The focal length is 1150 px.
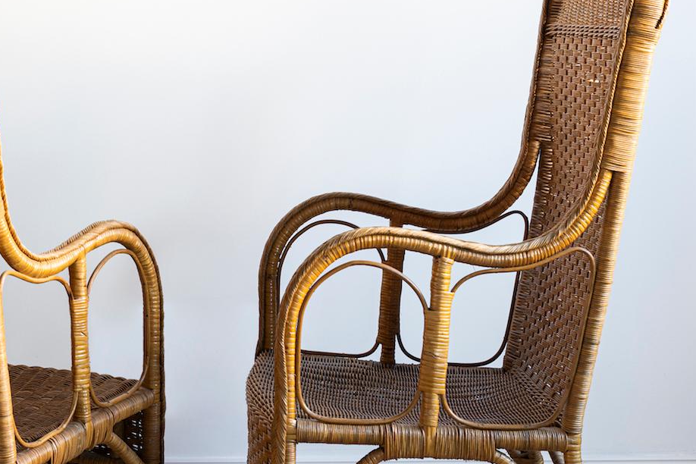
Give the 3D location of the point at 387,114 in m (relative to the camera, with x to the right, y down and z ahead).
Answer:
(0.08, -0.23, 2.34)

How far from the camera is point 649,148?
7.95 ft

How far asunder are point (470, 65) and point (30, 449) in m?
1.30

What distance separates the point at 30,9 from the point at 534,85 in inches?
38.4

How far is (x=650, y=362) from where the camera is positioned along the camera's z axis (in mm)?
2431

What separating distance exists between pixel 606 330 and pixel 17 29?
4.37 ft

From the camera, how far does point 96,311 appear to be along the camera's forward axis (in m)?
2.26

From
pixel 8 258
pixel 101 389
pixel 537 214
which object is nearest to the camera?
pixel 8 258

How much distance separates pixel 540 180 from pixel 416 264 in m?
0.38

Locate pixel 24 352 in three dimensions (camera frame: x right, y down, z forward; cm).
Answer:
(-65, 24, 225)

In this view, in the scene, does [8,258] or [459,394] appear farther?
[459,394]

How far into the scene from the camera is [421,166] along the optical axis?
235cm

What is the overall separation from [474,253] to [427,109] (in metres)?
0.86

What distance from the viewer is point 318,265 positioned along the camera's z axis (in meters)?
1.54

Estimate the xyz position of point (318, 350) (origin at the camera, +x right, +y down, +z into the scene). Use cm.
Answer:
(-6, 24, 235)

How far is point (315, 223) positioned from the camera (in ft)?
6.65

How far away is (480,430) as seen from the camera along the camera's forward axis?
1.58 m

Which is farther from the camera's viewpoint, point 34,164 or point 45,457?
point 34,164

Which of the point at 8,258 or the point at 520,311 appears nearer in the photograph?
the point at 8,258

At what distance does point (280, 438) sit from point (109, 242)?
14.5 inches

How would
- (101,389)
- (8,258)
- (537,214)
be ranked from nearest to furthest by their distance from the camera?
(8,258) < (101,389) < (537,214)

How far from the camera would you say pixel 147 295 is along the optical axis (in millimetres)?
1686

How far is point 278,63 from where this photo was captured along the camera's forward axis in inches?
90.6
